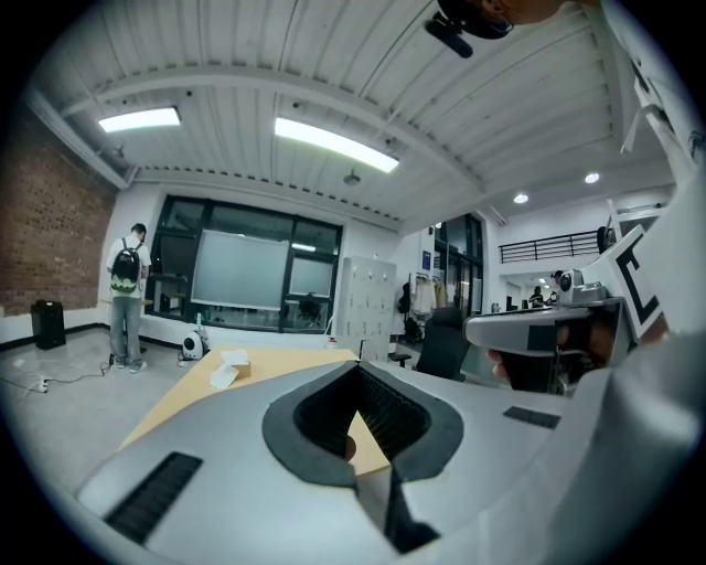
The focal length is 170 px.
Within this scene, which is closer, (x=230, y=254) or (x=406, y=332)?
(x=230, y=254)

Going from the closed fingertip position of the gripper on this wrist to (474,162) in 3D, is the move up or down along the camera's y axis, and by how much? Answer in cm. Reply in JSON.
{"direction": "up", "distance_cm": 146.0}

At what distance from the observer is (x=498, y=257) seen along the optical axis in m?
5.955

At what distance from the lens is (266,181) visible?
7.528 feet

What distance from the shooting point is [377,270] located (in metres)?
2.726

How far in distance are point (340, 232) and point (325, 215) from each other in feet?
1.570

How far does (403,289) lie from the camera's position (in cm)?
343.5

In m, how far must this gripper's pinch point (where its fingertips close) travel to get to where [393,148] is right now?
2.150

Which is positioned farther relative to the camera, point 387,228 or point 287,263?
point 387,228

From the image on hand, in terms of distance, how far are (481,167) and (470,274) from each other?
189.34 inches

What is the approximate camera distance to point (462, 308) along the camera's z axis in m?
5.023

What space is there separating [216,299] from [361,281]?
8.021 ft

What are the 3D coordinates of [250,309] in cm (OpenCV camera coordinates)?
(-181.6, 49.5, 259.1)

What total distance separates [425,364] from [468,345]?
46.0cm

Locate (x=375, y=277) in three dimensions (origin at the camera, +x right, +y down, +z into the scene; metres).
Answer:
(0.327, -0.059, 2.706)

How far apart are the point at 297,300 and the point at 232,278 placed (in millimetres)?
1194

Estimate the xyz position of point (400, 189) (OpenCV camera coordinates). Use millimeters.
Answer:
(693, -1409, 2312)

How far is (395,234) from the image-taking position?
11.430 ft

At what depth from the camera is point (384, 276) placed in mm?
2781

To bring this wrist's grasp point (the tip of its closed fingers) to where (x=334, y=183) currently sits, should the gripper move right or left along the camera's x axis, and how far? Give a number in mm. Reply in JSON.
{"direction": "left", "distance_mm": 333}

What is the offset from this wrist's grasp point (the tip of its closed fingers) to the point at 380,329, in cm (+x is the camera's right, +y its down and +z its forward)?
(40.1, 75.8, 260.0)

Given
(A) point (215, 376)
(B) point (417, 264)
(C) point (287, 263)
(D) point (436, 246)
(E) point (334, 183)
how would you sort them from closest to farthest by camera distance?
1. (A) point (215, 376)
2. (E) point (334, 183)
3. (C) point (287, 263)
4. (B) point (417, 264)
5. (D) point (436, 246)

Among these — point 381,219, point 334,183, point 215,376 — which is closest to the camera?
point 215,376

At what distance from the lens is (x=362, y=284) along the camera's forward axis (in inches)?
102.42

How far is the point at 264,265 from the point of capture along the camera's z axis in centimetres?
266.2

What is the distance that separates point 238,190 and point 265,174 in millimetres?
497

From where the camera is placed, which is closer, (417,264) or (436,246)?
(417,264)
